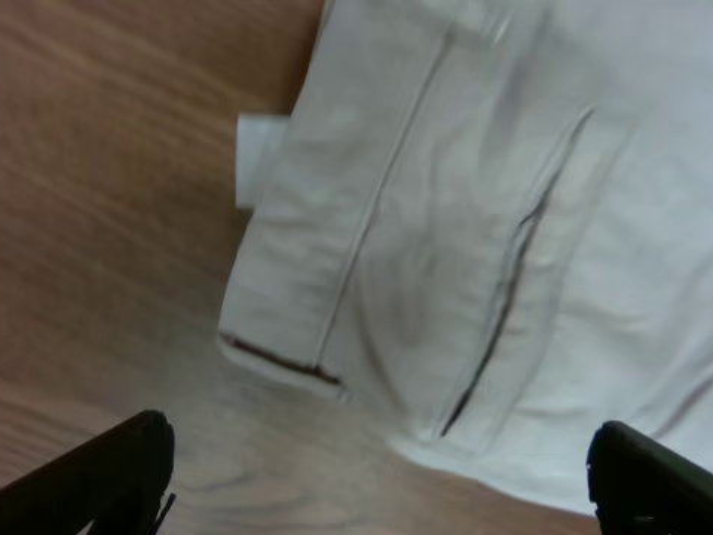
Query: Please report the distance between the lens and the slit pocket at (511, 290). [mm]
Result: 215 mm
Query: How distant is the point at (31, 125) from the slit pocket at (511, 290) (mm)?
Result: 216 mm
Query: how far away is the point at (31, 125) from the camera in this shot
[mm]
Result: 206 mm
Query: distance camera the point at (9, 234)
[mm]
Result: 216 mm
